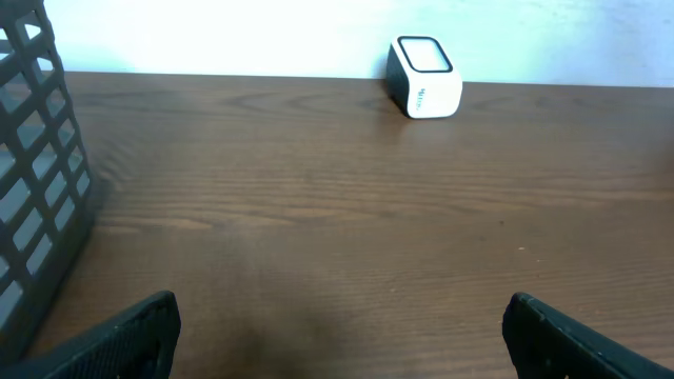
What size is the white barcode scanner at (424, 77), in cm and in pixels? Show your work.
Real size ≈ 11.5 cm
Edges: (387, 77), (460, 77)
Size in pixels = 460 - 387 = 73 px
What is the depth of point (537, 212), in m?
0.377
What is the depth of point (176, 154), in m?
0.389
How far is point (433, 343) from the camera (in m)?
0.249
